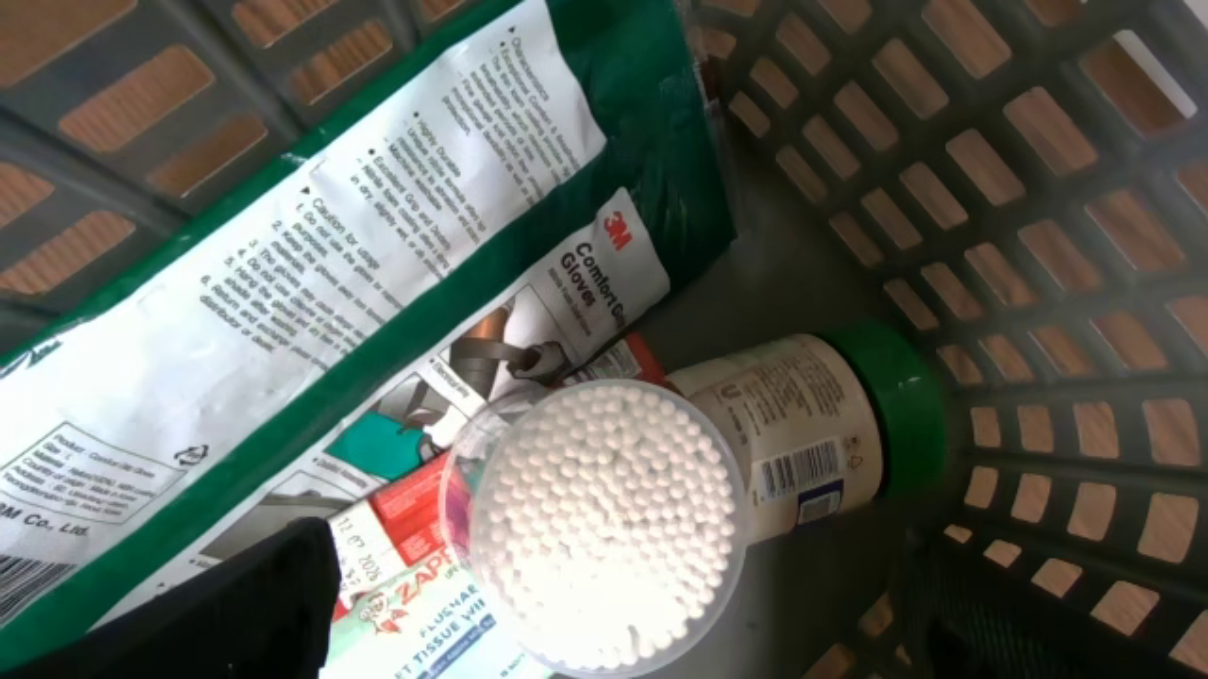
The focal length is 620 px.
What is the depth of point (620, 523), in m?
0.164
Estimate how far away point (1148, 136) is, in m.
0.147
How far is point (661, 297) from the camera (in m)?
0.259
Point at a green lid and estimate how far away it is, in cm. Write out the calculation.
Position in the image: (888, 364)
Edge pixels: (864, 323), (928, 484)
Apparent size = √((928 - 864)² + (484 - 323)²) = 173 px
Real size ≈ 6.1 cm
Distance = focal length · real size / apparent size = 620 · 6.1 / 173 = 21.9 cm
